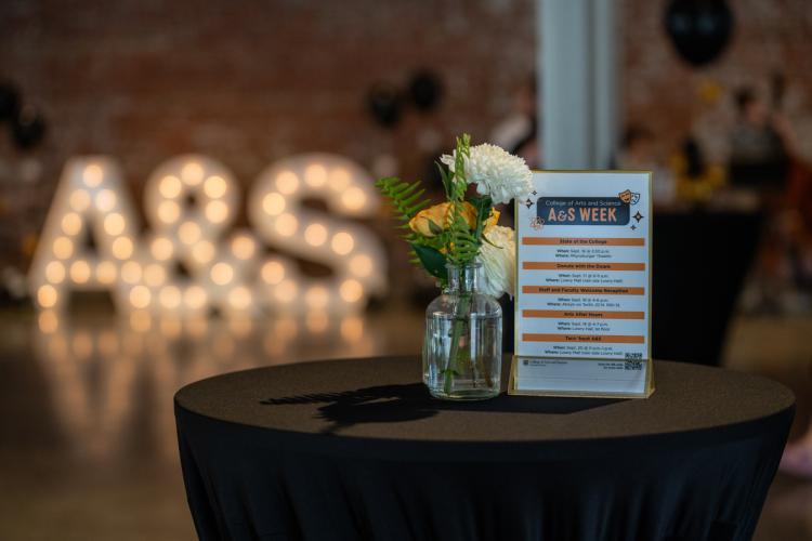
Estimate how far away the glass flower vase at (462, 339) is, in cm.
197.5
